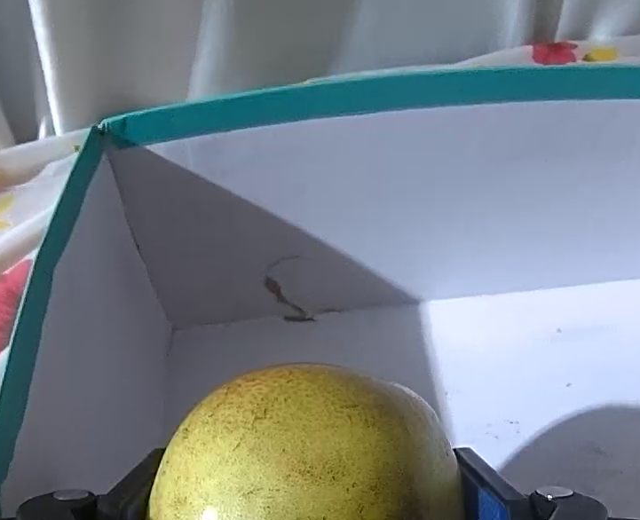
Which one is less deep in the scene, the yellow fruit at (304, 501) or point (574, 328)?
The yellow fruit at (304, 501)
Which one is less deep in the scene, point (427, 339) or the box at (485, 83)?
The box at (485, 83)
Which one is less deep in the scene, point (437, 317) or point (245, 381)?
Point (245, 381)
